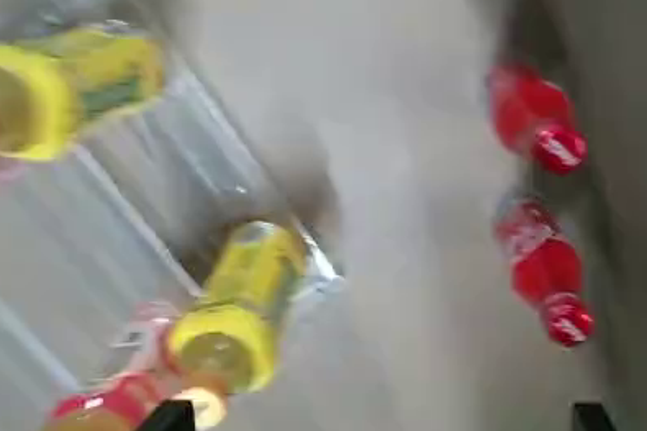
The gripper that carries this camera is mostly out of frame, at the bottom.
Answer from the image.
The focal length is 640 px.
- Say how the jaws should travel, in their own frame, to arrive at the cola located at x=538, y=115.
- Right 72 mm, up 75 mm, forward 224 mm.
